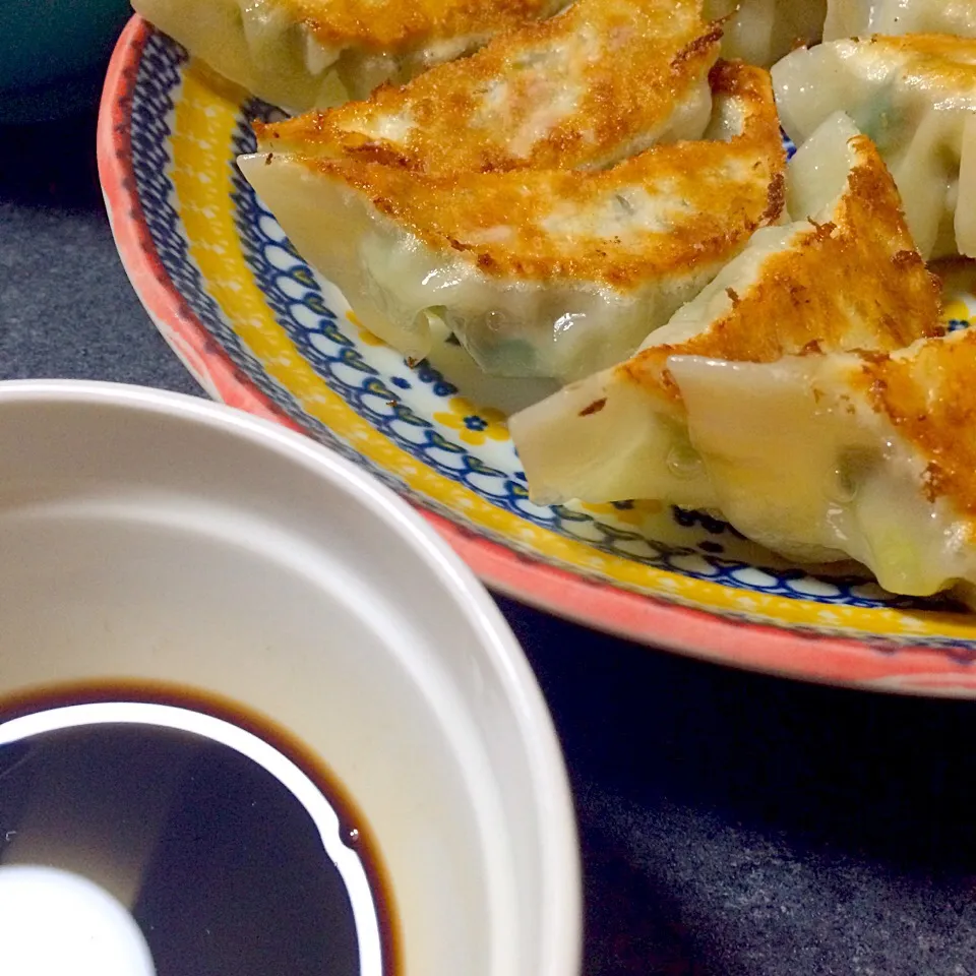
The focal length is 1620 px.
Prompt: How far does the camera sit from the gyoza dumpling at (537, 237)? (Unit: cm)
Response: 24.7 centimeters

